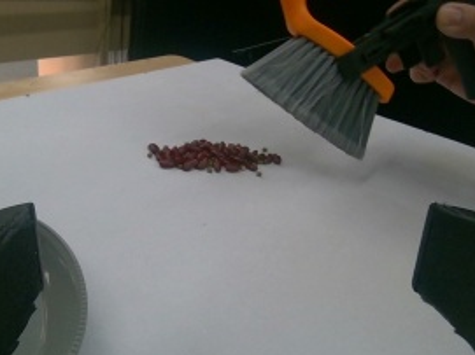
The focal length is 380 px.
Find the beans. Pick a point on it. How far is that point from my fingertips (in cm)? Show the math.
Where the fingertips would meet: at (221, 216), depth: about 11.2 cm
Beans: at (209, 156), depth: about 38.0 cm
Ahead = object depth - fingertip depth = 38.0 - 11.2 = 26.8 cm
Right of the fingertips: about 1.2 cm
Down from the fingertips: about -5.5 cm
Distance = sqrt(ahead^2 + right^2 + down^2) = sqrt(26.8^2 + 1.2^2 + (-5.5)^2) = 27.4 cm
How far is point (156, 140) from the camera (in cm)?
39.8
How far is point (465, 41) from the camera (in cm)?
31.6
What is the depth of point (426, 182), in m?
0.414
